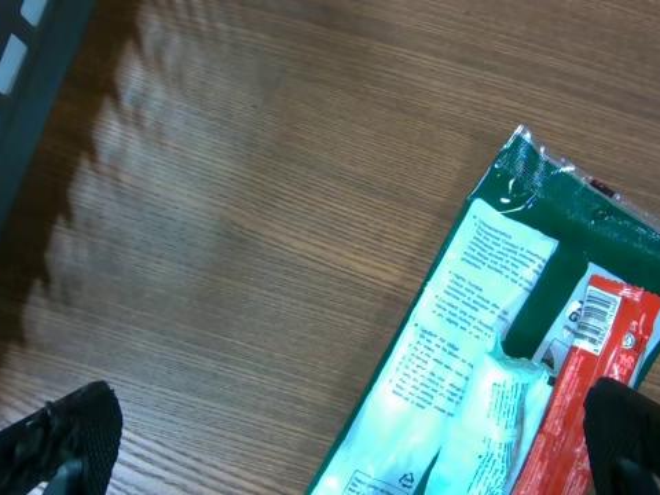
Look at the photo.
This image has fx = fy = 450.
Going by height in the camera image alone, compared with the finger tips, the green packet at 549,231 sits higher.
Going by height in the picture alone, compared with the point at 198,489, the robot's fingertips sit higher.
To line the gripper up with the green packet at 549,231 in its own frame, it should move 10.7 cm right and 2.6 cm down.
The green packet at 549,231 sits 19.0 cm from the gripper's fingertips.
